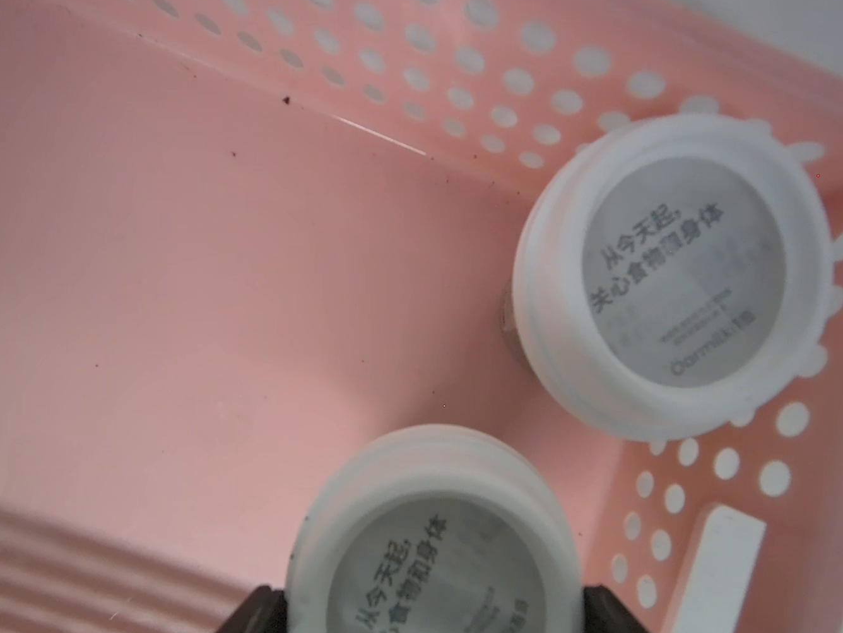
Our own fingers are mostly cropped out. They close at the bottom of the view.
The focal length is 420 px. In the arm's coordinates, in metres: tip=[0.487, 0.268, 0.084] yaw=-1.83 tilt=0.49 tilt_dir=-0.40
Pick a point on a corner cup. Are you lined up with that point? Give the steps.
Corner cup: pixel (666, 280)
Spot straight below the gripper: (424, 610)
Gap right in the image ≈ 0.056 m
Gap up in the image ≈ 0.070 m
Image right, in the arm's axes = (cos(yaw), sin(yaw)) = (cos(-1.83), sin(-1.83)) = (-0.256, -0.967)
Image up, in the arm's axes = (-sin(yaw), cos(yaw)) = (0.967, -0.256)
Move = gap right × image right + gap up × image up = 0.056 × (-0.256, -0.967) + 0.070 × (0.967, -0.256) = (0.053, -0.072) m
New position = tip + move = (0.487, 0.268) + (0.053, -0.072) = (0.540, 0.196) m
Length of the move = √(0.053² + (-0.072)²) = 0.089 m
Lined up (within 0.02 m)? 0.089 ≥ 0.02, so no
